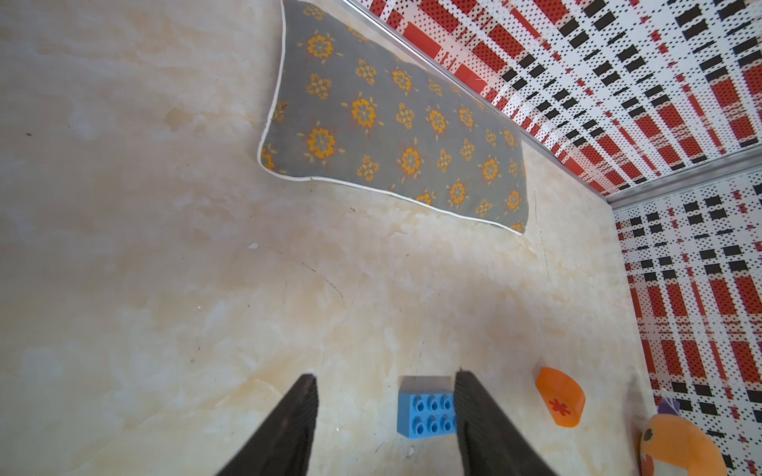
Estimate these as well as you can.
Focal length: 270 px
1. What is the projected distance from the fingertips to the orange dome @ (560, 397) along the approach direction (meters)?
0.156 m from the fingertips.
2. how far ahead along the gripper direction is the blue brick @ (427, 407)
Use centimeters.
That'd be 8.9 cm.
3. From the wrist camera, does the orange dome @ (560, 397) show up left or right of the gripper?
From what I can see, right.
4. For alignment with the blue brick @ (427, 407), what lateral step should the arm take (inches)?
Should be 1.5 in to the right.
